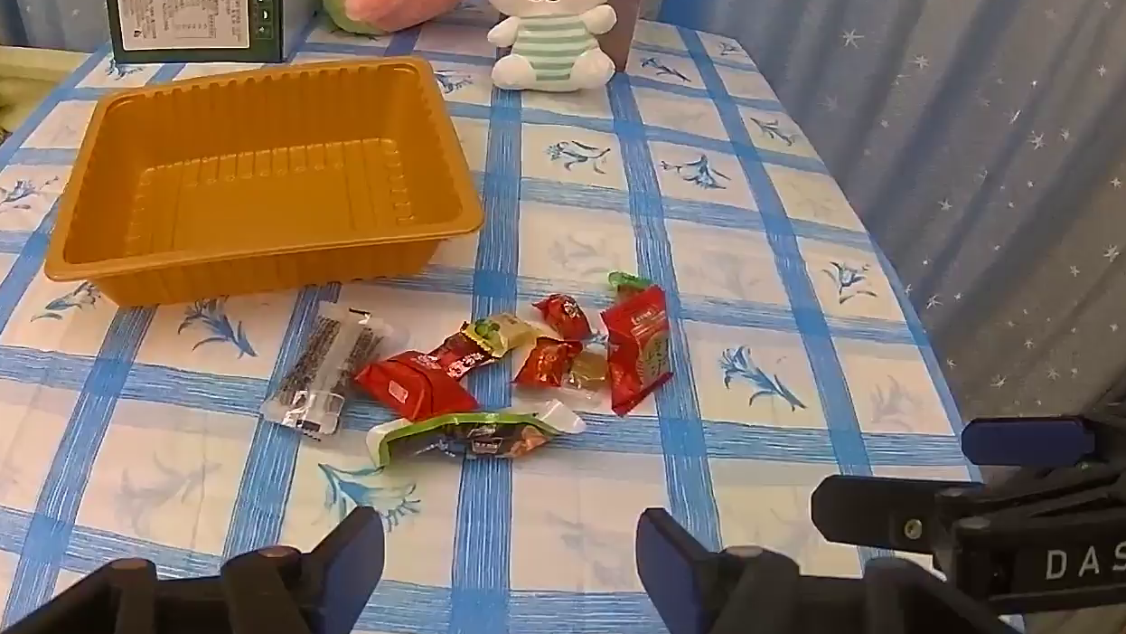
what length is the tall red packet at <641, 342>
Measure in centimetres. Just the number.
6.3
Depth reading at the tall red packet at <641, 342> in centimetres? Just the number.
37.6
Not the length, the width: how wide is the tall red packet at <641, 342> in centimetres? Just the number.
3.7
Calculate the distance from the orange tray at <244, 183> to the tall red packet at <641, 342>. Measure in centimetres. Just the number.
32.6
